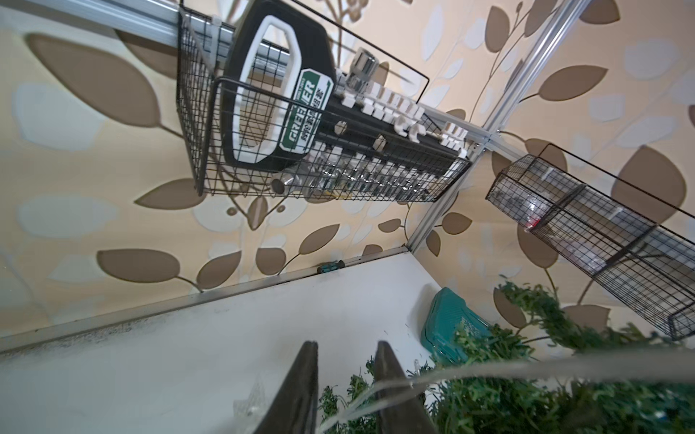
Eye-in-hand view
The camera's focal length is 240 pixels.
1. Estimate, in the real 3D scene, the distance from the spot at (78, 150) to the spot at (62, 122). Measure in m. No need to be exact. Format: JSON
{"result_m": 0.03}
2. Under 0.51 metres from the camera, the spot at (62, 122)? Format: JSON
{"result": true}
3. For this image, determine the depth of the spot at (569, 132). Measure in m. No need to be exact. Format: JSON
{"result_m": 0.57}
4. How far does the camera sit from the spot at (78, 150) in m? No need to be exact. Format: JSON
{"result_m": 0.26}
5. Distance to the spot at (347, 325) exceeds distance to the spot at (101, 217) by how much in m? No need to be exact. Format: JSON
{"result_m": 0.23}
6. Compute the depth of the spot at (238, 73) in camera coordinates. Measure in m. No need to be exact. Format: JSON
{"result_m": 0.18}
